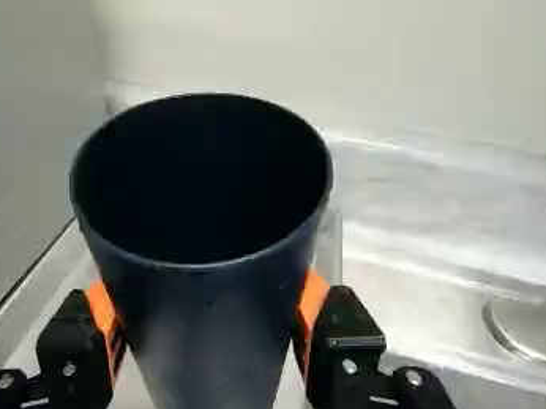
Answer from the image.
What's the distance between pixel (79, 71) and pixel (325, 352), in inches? I'd say 10.6 inches.
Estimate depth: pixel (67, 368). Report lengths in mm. 110 millimetres or so.
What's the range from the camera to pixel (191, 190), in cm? Around 16.4 centimetres.
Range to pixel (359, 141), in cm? Somewhere near 35.3 centimetres.
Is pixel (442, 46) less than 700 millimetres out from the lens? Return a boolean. True
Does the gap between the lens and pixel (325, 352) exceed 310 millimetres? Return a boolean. False
